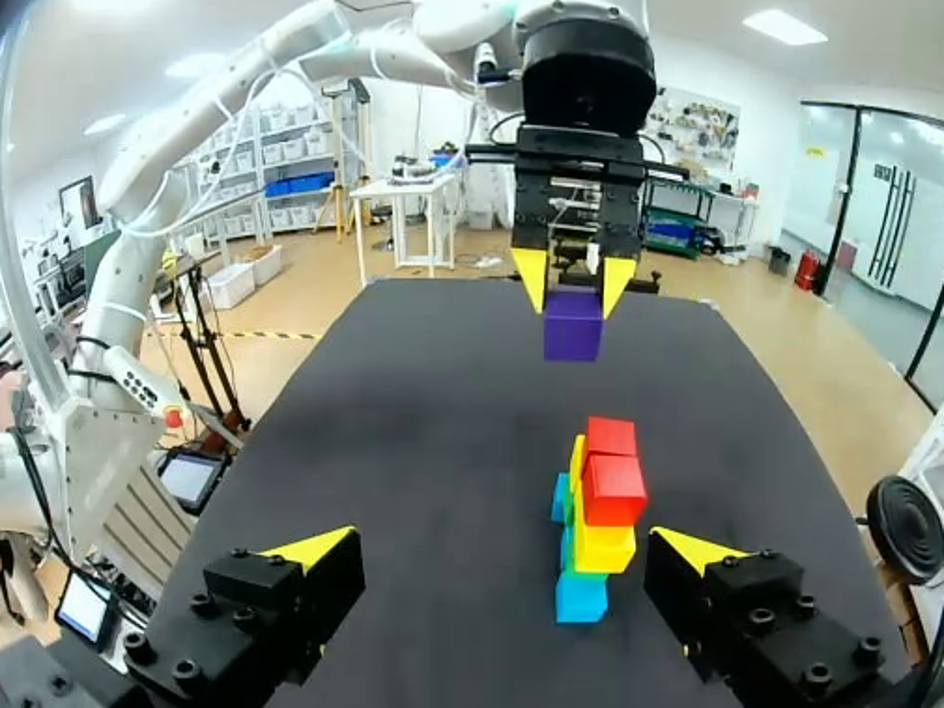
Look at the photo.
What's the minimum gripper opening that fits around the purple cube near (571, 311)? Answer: Best guess: 0.029 metres.
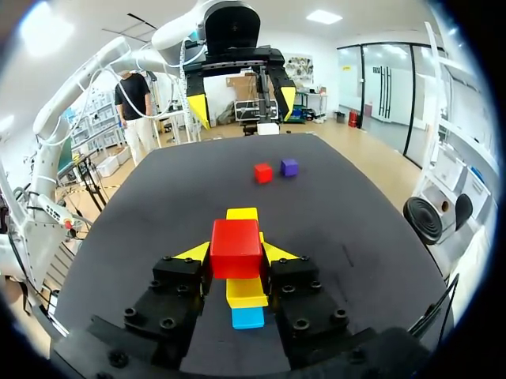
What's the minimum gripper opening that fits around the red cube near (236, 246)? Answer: Best guess: 0.028 metres.
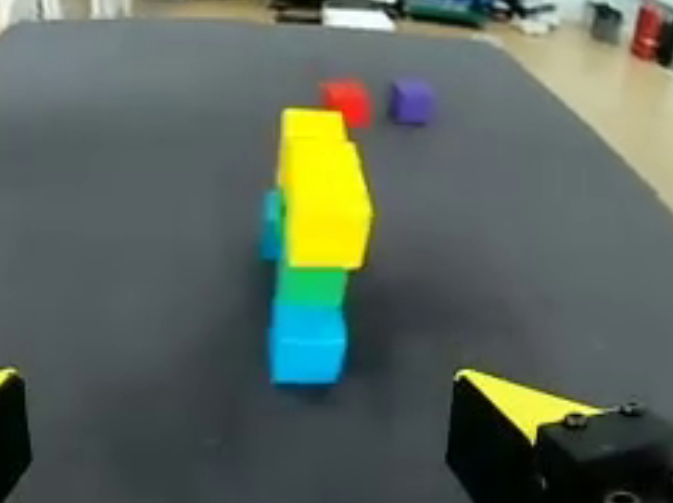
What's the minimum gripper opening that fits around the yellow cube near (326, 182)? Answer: Best guess: 0.033 metres.
